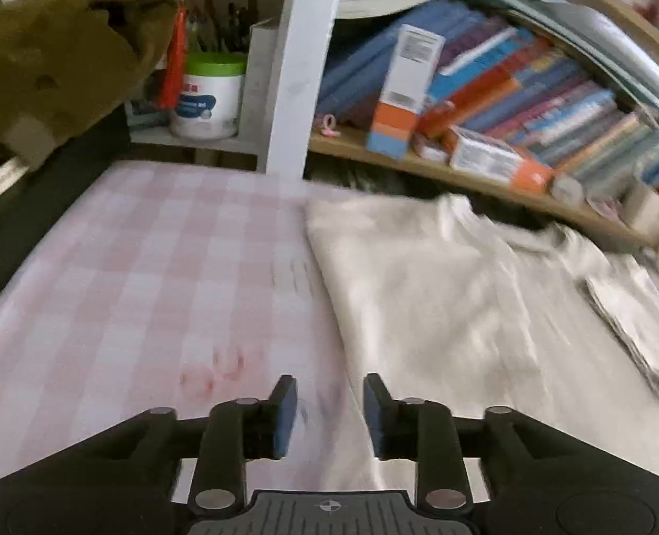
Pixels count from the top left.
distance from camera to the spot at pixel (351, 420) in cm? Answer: 20.0 centimeters
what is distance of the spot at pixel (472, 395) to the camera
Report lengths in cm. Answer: 22.5 centimeters
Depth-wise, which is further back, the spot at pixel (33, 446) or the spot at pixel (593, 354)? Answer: the spot at pixel (593, 354)
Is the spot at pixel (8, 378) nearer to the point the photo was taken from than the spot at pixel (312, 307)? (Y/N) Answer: Y
